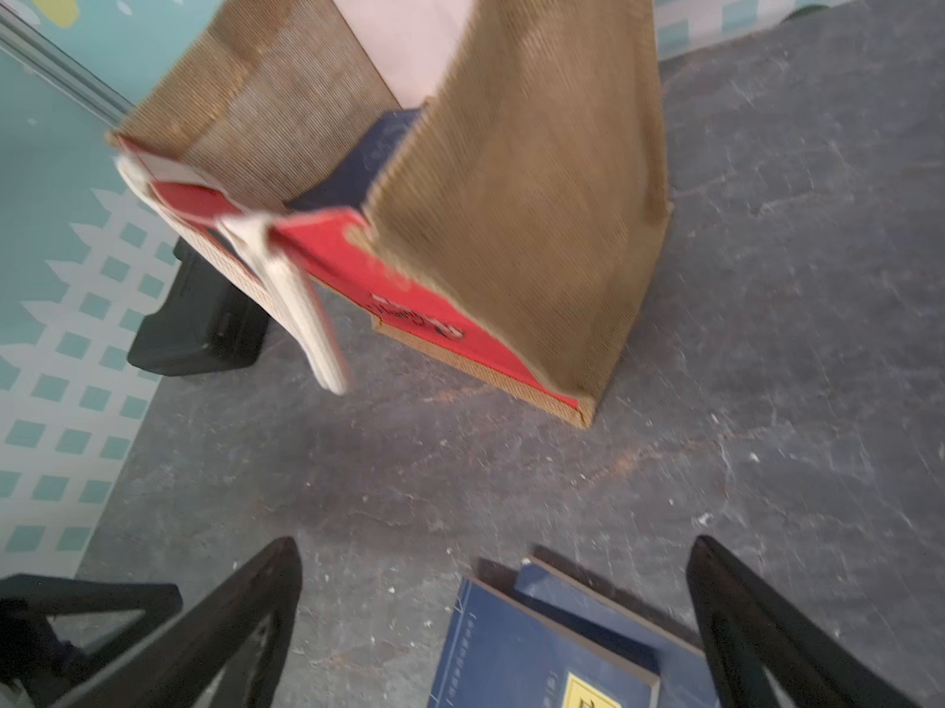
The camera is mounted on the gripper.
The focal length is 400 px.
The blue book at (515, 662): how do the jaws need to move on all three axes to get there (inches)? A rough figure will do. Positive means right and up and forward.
[+0, -7, +3]
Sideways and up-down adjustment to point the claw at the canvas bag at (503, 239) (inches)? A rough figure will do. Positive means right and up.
[+0, +2]
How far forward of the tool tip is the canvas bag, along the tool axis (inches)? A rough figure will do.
4
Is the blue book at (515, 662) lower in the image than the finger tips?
yes
